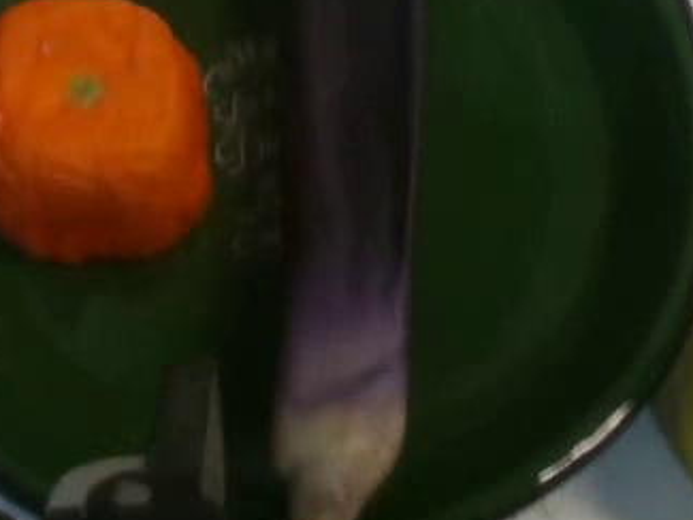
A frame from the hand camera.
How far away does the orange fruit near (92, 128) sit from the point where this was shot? 28.6 centimeters
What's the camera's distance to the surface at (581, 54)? 35.0 centimeters
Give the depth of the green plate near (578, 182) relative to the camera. 33.9 centimeters
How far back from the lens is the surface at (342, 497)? 27.7 centimeters
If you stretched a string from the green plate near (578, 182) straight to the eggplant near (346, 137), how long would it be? 6.9 centimeters
